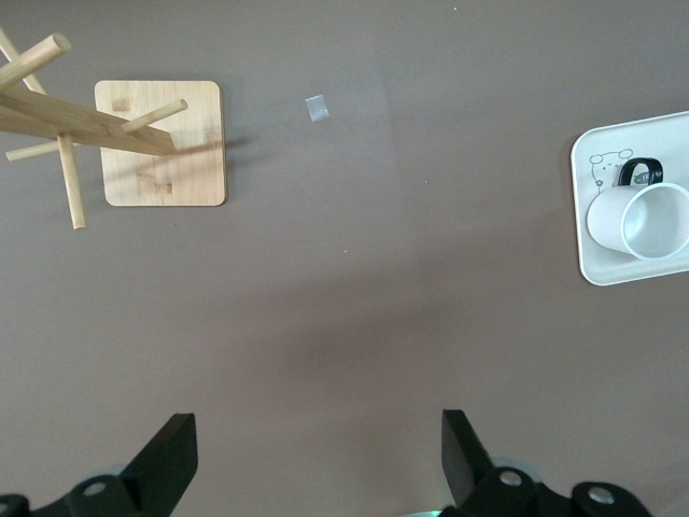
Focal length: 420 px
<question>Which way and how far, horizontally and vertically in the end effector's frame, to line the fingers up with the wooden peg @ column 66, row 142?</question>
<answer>The gripper should go 8.7 inches left and 5.7 inches up.</answer>
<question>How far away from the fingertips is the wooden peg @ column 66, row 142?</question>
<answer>12.7 inches away.</answer>
